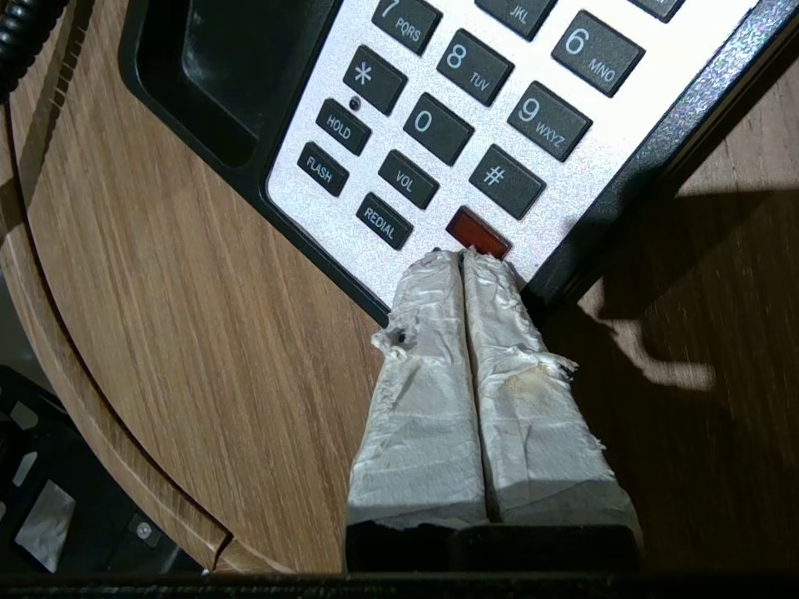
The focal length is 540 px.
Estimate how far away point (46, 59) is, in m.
0.21
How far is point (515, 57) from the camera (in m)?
0.10
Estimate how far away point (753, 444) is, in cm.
13.3
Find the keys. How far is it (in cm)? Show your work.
Location: (452, 125)
Endpoints: (413, 110), (463, 148)
Apparent size = √((463 − 413)² + (148 − 110)²) = 63 px
Actual size ≈ 1.4 cm
Depth = focal length × actual size / apparent size = 540 × 1.4 / 63 = 12.0 cm
